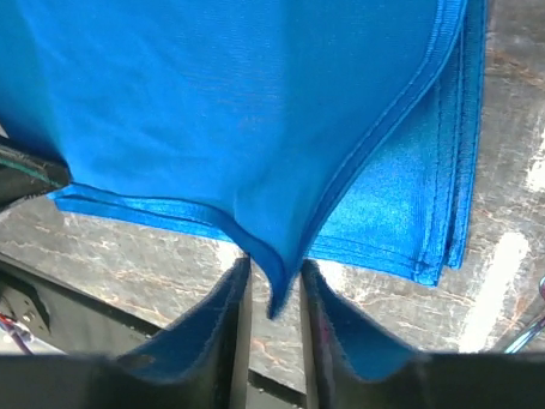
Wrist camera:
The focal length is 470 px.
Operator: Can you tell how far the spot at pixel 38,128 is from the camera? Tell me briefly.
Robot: The range from the camera to the spot at pixel 38,128 is 25.9 cm.
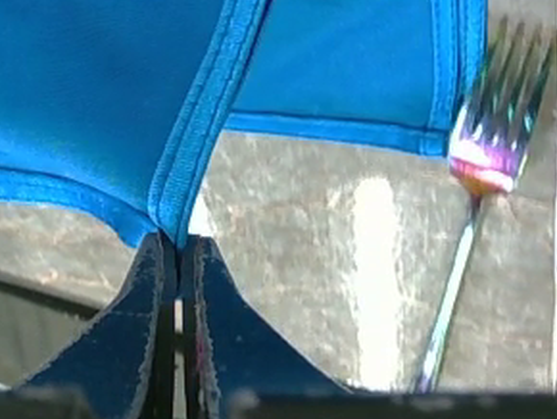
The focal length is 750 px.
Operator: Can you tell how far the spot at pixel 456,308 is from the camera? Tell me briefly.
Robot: The range from the camera to the spot at pixel 456,308 is 33.2 cm.
